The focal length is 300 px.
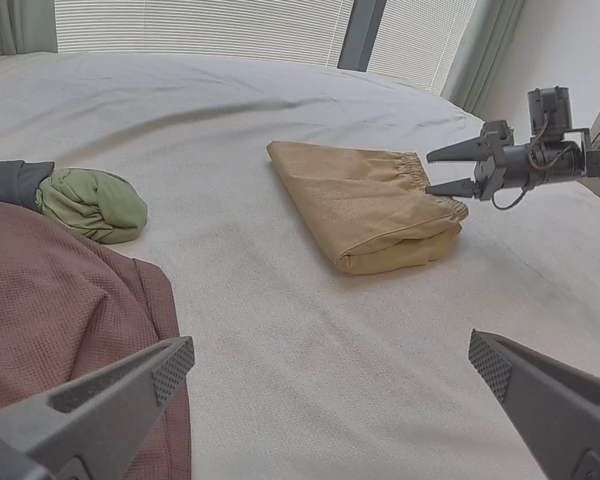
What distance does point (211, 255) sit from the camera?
12.30 inches

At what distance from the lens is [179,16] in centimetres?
91.9

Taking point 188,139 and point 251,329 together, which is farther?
point 188,139

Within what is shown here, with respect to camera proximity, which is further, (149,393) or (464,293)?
(464,293)

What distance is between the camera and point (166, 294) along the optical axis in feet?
0.863

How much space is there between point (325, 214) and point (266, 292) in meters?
0.112

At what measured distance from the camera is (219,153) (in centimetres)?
45.4

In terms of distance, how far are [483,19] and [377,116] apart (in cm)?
133.5

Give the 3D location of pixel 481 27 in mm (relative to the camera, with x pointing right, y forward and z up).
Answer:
(1070, 1262, 1227)

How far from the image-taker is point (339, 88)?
0.923 metres

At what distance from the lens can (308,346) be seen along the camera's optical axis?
0.857 ft

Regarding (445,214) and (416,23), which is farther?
(416,23)

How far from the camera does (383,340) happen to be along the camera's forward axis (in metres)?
0.277

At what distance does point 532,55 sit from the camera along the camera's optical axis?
1306 millimetres

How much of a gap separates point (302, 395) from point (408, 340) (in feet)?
0.393

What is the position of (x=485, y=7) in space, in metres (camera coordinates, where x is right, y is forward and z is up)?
(1.069, 1.178, 1.319)

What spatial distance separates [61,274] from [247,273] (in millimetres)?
170

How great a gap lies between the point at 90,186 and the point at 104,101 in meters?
0.376

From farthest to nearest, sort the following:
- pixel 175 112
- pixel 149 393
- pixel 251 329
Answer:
pixel 175 112 > pixel 251 329 > pixel 149 393

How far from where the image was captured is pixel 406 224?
34.1 cm

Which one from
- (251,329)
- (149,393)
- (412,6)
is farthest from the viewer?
(412,6)

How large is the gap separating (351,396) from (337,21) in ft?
5.076

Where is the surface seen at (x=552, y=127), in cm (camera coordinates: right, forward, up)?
(31.7, 27.4, 13.1)
